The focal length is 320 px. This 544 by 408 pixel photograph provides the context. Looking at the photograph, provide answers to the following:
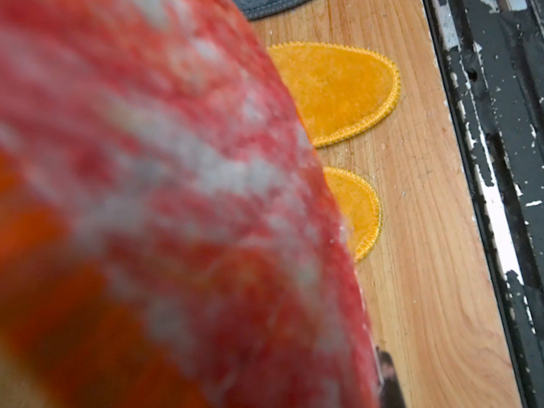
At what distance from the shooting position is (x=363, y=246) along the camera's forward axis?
18.5 centimetres

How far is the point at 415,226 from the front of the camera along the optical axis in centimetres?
17.9

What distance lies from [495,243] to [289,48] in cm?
18.6

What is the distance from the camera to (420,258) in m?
0.174

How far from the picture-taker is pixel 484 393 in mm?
149

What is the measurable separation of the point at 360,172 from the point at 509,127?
9.6cm

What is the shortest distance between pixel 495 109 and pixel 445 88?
0.034 meters

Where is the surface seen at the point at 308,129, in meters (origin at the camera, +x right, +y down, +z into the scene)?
(0.026, -0.047, 0.216)

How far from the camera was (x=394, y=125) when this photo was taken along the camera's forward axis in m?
0.197

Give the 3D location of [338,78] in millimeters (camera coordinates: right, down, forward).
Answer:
(47, -81, 214)

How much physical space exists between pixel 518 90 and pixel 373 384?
19.4 cm

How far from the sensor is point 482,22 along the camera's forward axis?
18.9 centimetres

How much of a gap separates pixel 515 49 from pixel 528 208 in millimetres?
102

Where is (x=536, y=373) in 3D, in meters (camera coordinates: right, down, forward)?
(0.135, 0.083, 0.143)

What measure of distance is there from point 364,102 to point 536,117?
0.108 metres

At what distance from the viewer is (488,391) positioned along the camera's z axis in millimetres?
148

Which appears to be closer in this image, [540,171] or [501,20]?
[540,171]

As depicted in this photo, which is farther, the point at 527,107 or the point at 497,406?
the point at 527,107

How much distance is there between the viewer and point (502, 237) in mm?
160

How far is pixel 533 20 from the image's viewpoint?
17.5 centimetres
